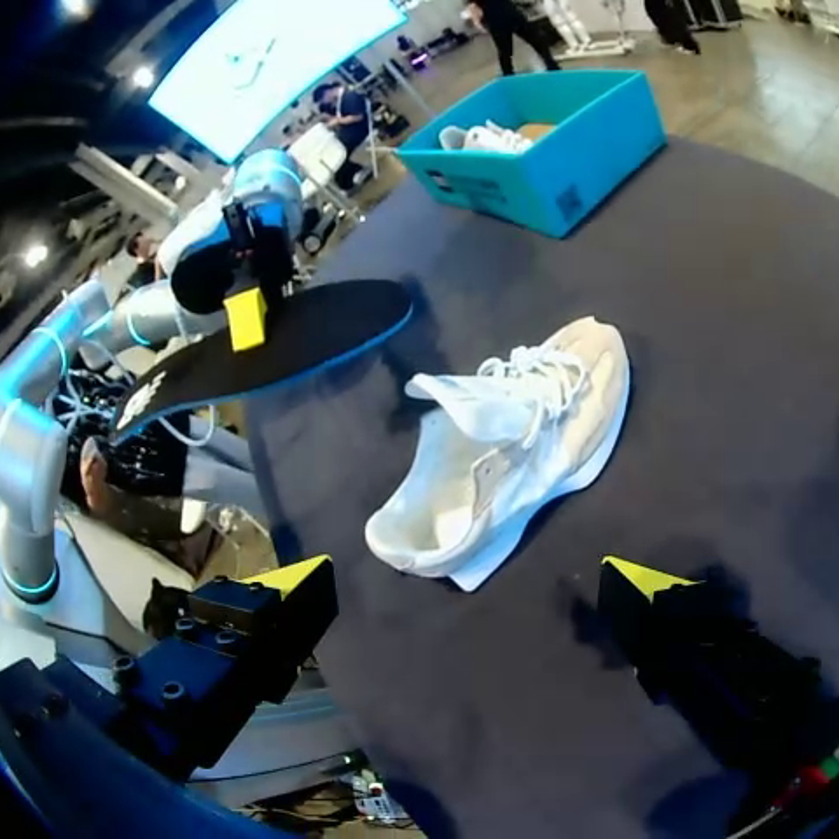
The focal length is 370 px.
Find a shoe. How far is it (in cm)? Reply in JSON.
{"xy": [520, 436], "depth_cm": 25.6}
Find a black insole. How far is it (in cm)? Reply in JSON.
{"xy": [325, 324], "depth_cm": 20.7}
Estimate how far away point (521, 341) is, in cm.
41.4
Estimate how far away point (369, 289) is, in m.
0.236
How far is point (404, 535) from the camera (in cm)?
29.7
